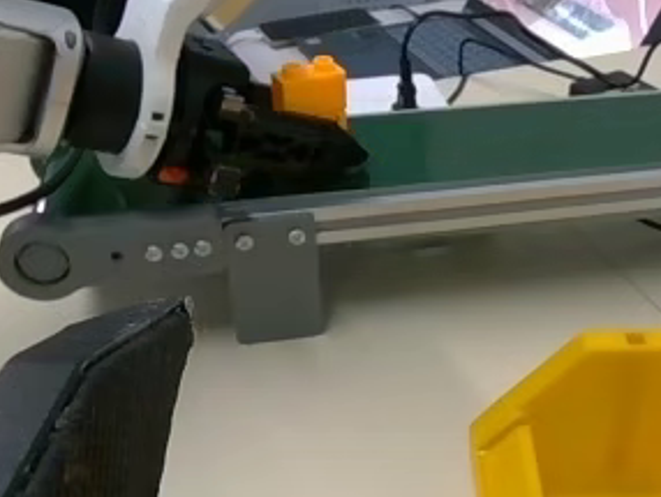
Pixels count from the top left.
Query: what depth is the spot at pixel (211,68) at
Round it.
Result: Roughly 39 centimetres.
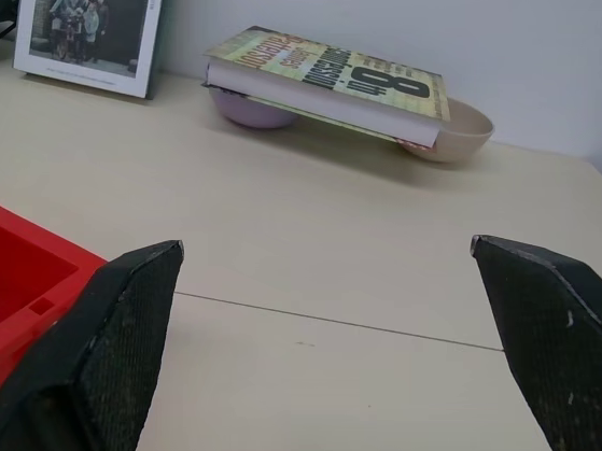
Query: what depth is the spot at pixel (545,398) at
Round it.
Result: Roughly 8 centimetres.
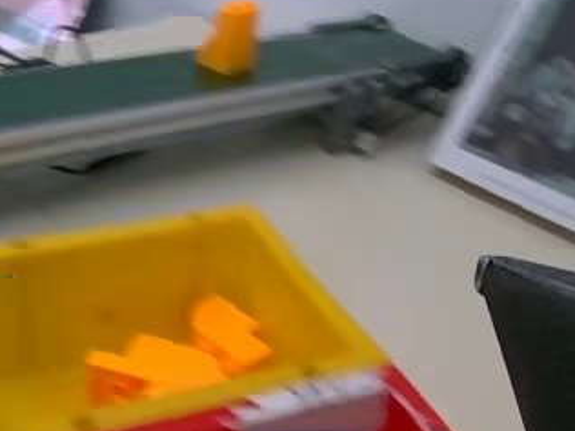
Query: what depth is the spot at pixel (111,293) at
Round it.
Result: Roughly 35 centimetres.
